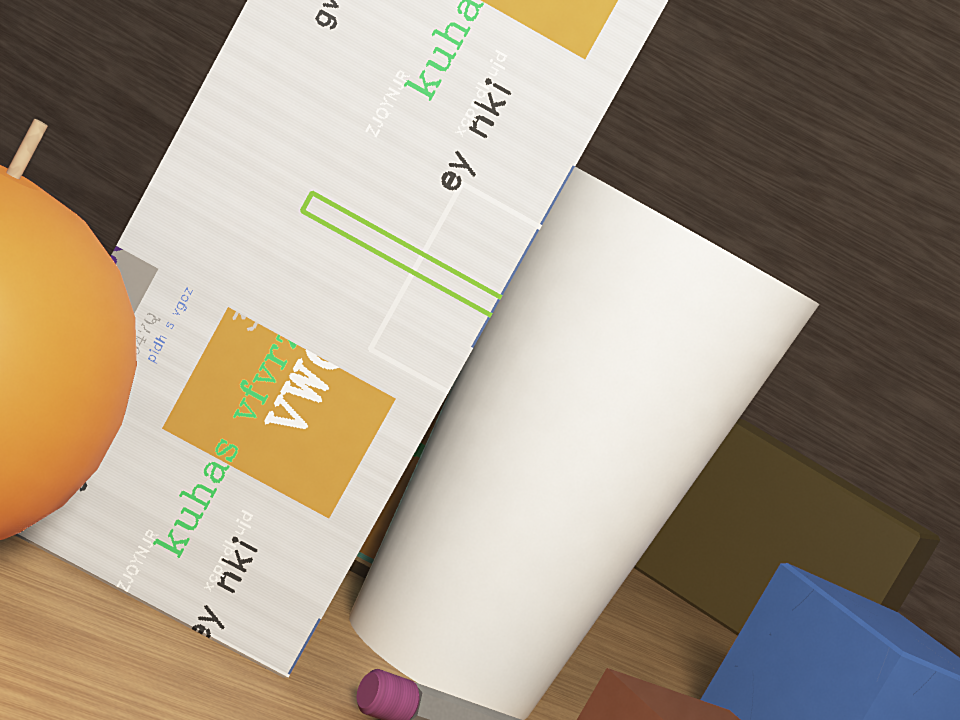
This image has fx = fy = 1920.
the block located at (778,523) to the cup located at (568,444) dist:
0.285 metres.
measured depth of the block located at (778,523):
0.673 metres.
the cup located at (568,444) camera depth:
0.405 metres.
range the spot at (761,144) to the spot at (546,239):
2.583 metres.
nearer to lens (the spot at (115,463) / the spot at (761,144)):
The spot at (115,463).
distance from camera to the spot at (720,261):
0.396 metres.
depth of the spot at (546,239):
0.411 metres.
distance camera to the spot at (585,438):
0.404 metres.
